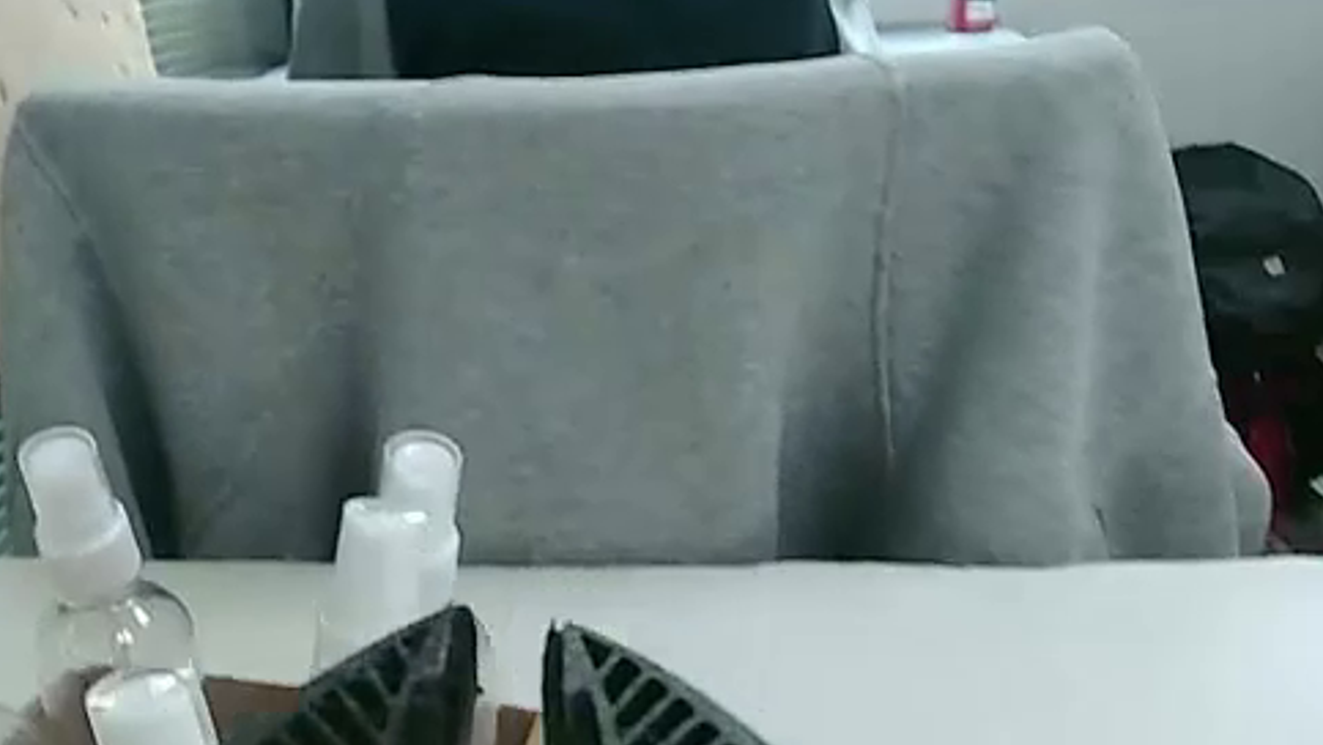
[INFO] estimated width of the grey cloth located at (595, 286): 19.6 cm
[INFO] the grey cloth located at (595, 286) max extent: 47.6 cm
